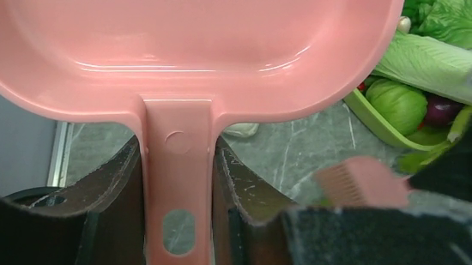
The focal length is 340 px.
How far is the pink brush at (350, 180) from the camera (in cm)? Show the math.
Real size ≈ 13.4 cm
Edges: (317, 180), (406, 182)
Apparent size = √((406 - 317)² + (182 - 180)²) = 89 px
Depth = focal length · real size / apparent size = 340 · 13.4 / 89 = 51.2 cm
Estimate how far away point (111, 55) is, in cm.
13.4
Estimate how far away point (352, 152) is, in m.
0.597
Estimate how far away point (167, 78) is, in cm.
13.4
